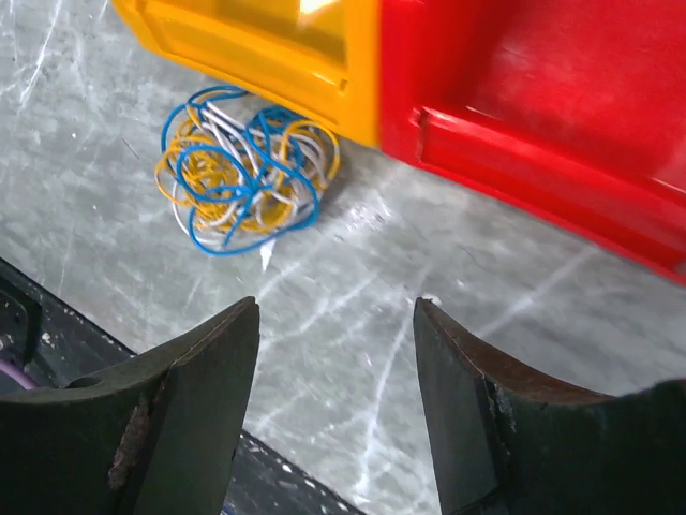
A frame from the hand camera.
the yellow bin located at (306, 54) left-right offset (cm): left by 1
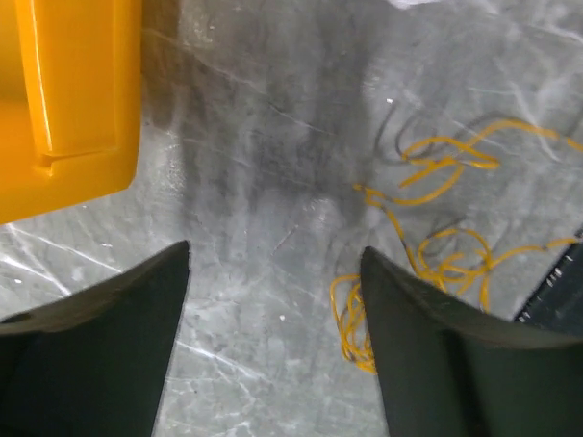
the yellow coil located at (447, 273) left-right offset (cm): right by 8
